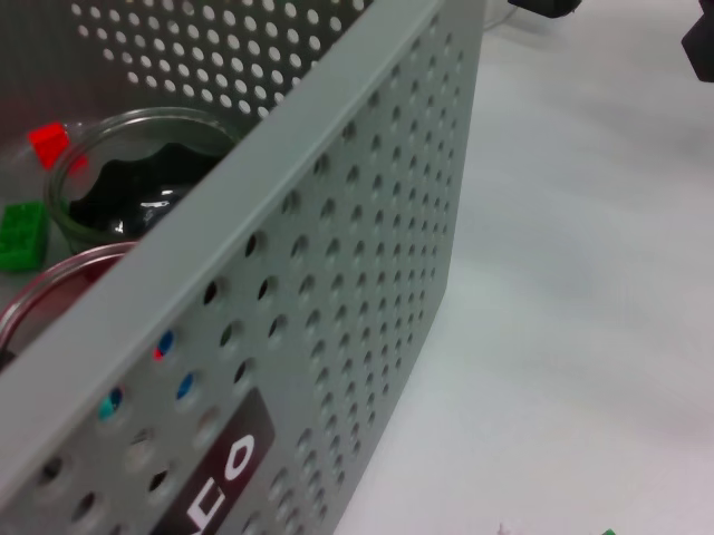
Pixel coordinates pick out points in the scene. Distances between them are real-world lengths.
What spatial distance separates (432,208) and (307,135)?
4.10 inches

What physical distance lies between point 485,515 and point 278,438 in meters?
0.108

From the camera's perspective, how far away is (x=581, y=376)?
0.808 feet

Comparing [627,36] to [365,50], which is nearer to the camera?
[365,50]

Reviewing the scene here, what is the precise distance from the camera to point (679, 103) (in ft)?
1.142

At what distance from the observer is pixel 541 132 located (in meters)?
0.338

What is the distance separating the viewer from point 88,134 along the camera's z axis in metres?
0.273

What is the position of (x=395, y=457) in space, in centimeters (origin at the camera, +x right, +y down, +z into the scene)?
(1.5, 6.3, 22.9)

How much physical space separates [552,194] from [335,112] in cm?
23.3

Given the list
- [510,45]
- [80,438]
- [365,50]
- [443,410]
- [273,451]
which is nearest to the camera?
[80,438]

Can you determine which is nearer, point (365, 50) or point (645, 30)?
point (365, 50)

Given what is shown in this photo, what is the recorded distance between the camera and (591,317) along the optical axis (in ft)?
0.863

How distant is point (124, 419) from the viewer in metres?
0.088

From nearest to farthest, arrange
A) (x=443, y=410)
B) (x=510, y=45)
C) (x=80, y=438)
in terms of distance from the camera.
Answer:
(x=80, y=438)
(x=443, y=410)
(x=510, y=45)

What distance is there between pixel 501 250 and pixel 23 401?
242 millimetres

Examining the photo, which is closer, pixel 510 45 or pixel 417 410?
pixel 417 410

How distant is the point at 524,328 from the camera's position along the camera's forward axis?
0.857 ft

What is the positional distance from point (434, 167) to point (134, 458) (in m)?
0.116

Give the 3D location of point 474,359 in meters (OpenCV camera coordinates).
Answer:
(0.046, 0.033, 0.253)

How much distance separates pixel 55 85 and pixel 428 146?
0.236 metres

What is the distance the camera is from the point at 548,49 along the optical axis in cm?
38.7

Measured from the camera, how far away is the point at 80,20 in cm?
30.6

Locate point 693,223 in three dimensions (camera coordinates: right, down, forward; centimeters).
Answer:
(14.6, -2.1, 29.2)
